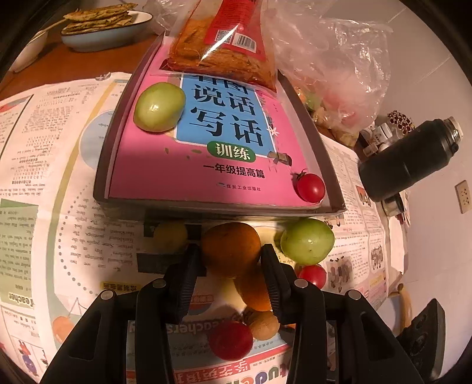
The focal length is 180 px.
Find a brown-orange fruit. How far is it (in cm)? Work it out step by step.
Position in the image: (230, 245)
Opposite edges: (202, 252), (260, 248)
Size in pixels = √((260 − 202)² + (252 − 248)²) = 58 px
True size ≈ 3.5 cm
Distance = focal length × true size / size in pixels = 180 × 3.5 / 58 = 10.9 cm
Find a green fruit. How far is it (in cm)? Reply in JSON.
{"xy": [307, 242], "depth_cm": 13.7}
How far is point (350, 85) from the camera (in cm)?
21.2
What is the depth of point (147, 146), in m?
0.133
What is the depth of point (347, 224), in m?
0.232
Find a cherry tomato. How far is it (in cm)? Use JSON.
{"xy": [230, 340], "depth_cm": 9.3}
